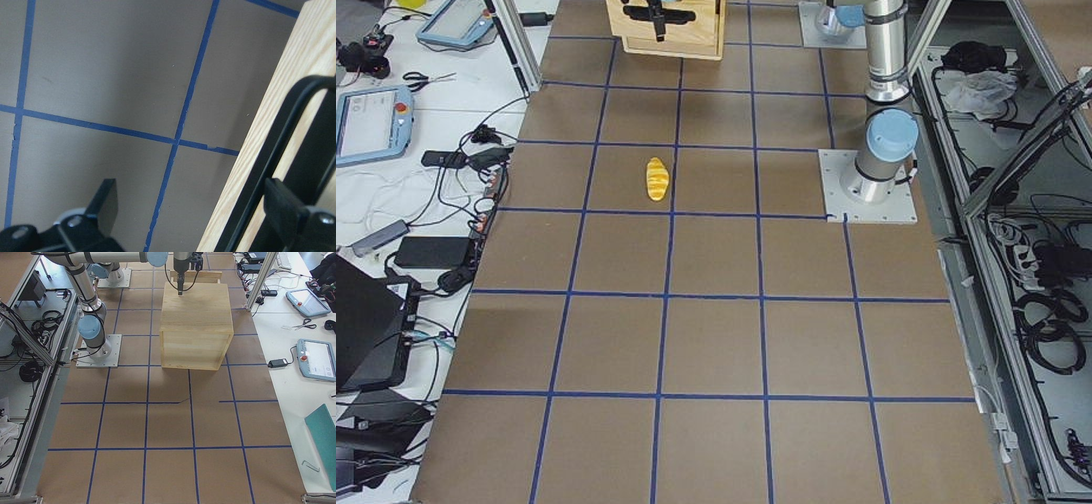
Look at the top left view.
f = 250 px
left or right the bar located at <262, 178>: Right.
